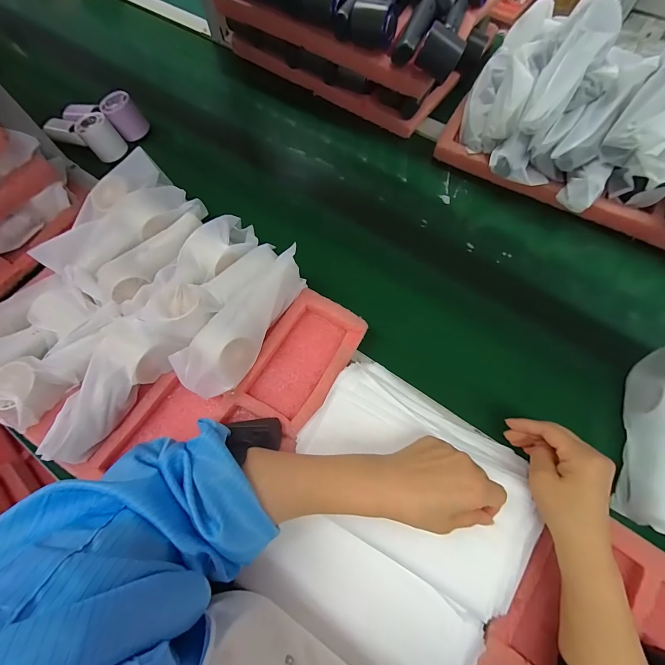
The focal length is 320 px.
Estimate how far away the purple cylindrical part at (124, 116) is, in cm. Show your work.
Edge pixels: (108, 94), (140, 140)
Physical size ≈ 10.0 cm
Size in the image = √((140 − 108)² + (140 − 94)²) = 56 px
Distance from the camera = focal length × physical size / size in the image = 320 × 10.0 / 56 = 57.1 cm
